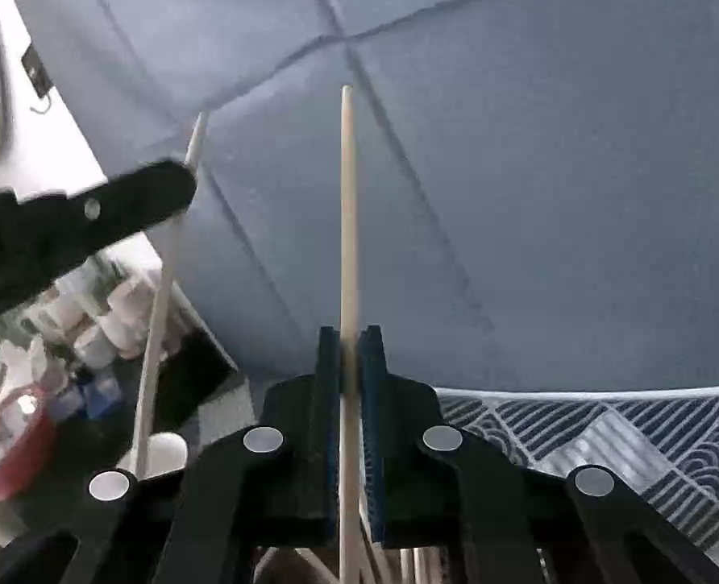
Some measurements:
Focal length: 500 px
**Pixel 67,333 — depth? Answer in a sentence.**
In camera coordinates, pixel 67,333 has a depth of 0.695 m.

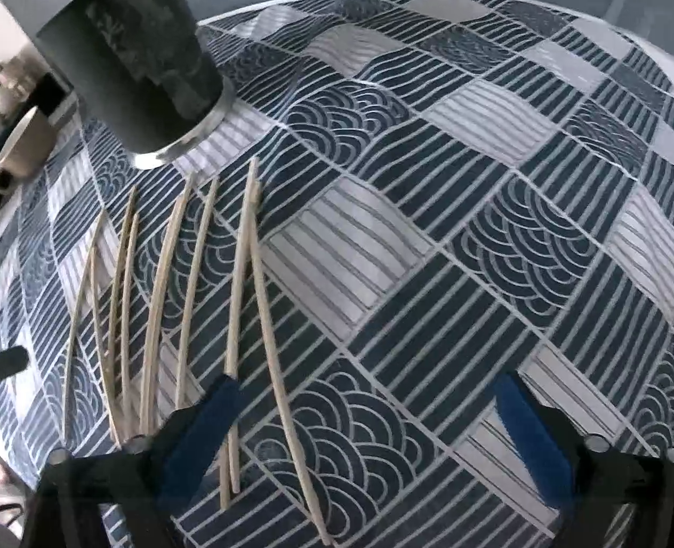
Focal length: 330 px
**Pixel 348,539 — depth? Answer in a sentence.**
In camera coordinates, pixel 348,539 has a depth of 0.122 m.

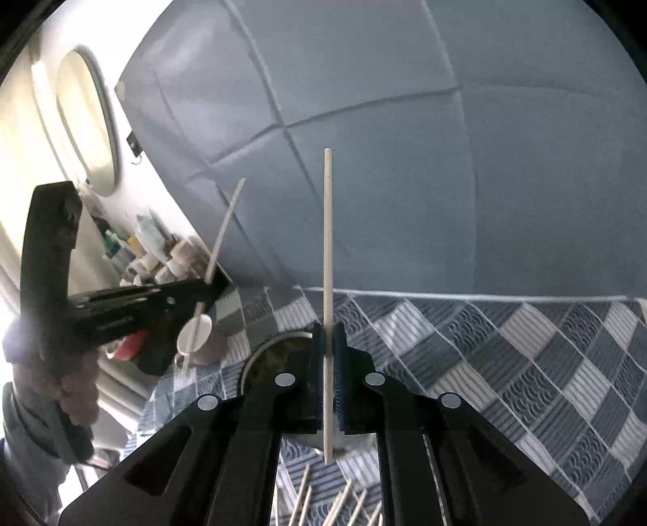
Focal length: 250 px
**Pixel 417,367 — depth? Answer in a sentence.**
In camera coordinates, pixel 417,367 has a depth of 0.317 m.

